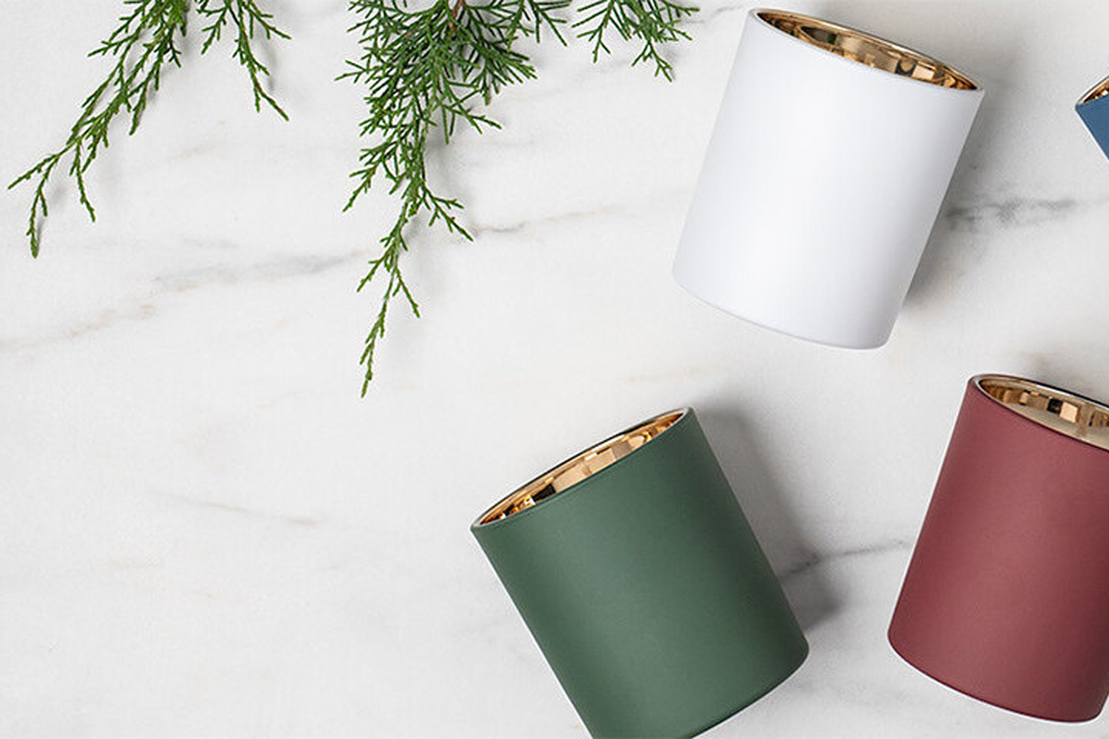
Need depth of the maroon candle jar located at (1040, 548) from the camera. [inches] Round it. The maroon candle jar located at (1040, 548) sits 22 in from the camera.
